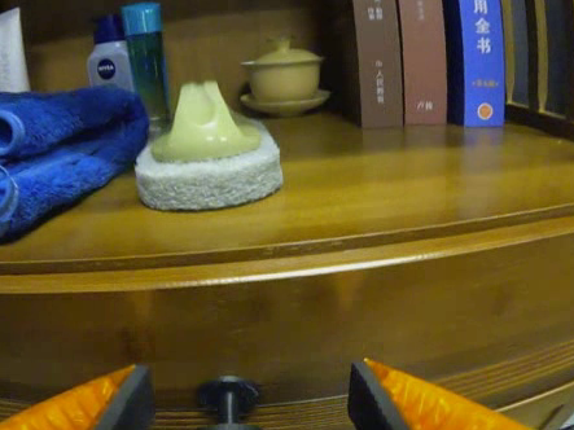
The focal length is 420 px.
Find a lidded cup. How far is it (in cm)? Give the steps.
Position in the image: (284, 73)
Edge pixels: (246, 79), (319, 79)
Span in pixels = 319 - 246 = 73 px
True span ≈ 6.7 cm
Depth = focal length · true span / span in pixels = 420 · 6.7 / 73 = 38.5 cm
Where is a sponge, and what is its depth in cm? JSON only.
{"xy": [209, 176], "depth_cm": 18.2}
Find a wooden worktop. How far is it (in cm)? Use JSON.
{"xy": [446, 200], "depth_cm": 17.0}
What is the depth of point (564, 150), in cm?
22.5
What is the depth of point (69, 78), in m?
0.449
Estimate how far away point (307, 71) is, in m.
0.369
